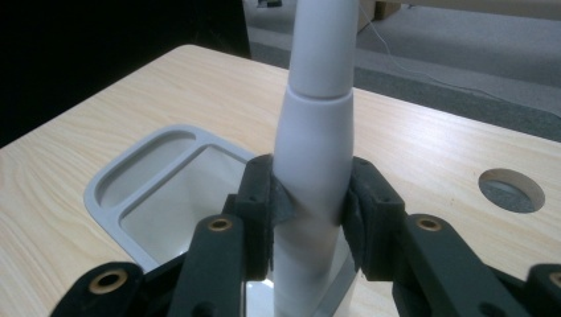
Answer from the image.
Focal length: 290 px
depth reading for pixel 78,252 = 25.8cm
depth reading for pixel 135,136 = 36.0cm
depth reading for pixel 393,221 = 7.1cm
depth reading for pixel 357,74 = 142.6cm
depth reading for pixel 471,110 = 117.8cm
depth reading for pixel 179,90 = 42.1cm
